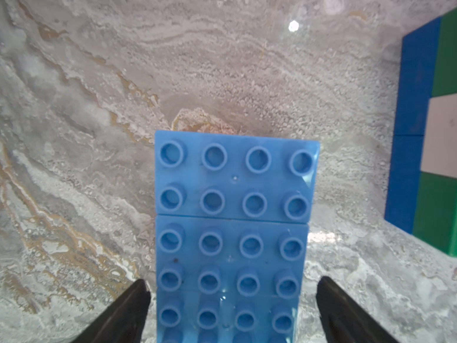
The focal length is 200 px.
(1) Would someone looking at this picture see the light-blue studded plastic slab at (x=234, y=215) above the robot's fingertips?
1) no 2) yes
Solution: 2
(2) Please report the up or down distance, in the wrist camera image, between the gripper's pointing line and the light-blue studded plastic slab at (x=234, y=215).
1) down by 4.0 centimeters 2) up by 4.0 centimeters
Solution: 2
